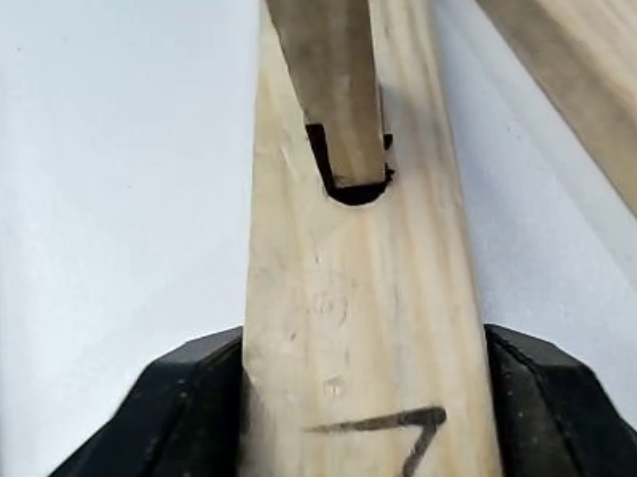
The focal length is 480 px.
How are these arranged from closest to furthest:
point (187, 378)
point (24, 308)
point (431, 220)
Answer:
1. point (187, 378)
2. point (431, 220)
3. point (24, 308)

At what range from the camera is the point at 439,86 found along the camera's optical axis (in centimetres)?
10.8

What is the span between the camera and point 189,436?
65 mm

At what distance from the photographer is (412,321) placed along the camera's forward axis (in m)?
0.082

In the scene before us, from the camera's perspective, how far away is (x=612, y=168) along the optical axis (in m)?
0.114

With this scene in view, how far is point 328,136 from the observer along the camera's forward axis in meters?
0.085

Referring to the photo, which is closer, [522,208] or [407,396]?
[407,396]

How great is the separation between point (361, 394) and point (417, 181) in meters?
0.044

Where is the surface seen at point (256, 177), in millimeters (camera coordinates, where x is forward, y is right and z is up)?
(102, -12, 12)

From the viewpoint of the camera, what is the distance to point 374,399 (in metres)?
0.075

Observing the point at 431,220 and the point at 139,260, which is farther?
the point at 139,260

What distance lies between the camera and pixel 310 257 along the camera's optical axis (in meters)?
0.091

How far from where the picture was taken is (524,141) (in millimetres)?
127

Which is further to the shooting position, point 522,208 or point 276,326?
point 522,208

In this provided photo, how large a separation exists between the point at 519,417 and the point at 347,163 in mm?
53

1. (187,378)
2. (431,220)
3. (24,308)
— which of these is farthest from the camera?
(24,308)

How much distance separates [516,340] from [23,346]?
10.6 centimetres

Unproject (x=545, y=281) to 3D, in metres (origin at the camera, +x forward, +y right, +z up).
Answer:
(0.106, 0.052, -0.010)

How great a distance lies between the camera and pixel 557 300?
103 mm

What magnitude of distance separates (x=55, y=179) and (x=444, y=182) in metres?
0.103

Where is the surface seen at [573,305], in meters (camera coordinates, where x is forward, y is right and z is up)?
(0.102, 0.058, -0.015)

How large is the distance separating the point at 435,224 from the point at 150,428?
5.8 cm

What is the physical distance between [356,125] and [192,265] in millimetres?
58
